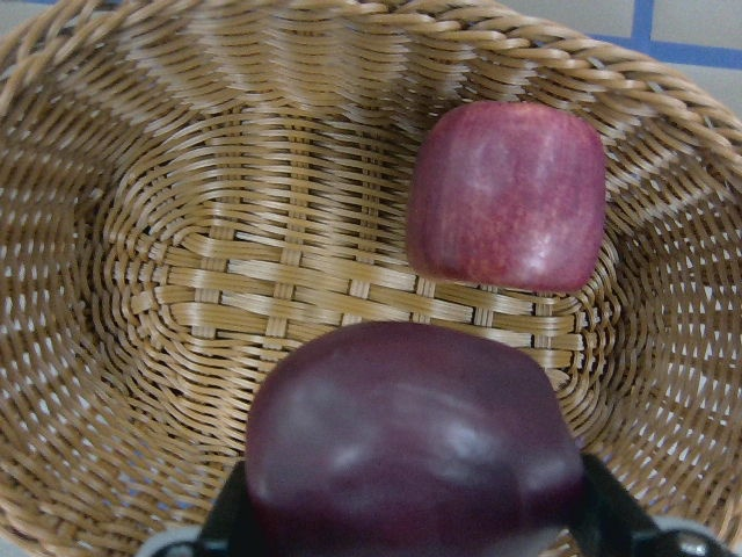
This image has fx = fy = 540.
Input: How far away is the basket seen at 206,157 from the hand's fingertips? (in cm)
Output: Close to 16.2 centimetres.
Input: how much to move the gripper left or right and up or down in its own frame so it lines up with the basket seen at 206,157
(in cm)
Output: Move the gripper 8.6 centimetres left and 10.2 centimetres up.
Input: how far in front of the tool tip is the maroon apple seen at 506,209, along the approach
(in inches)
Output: Around 1.2 inches forward.
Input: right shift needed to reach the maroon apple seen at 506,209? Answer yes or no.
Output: yes
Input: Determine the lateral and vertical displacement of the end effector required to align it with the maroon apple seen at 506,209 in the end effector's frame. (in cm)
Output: Shift 3.3 centimetres right and 7.8 centimetres up.
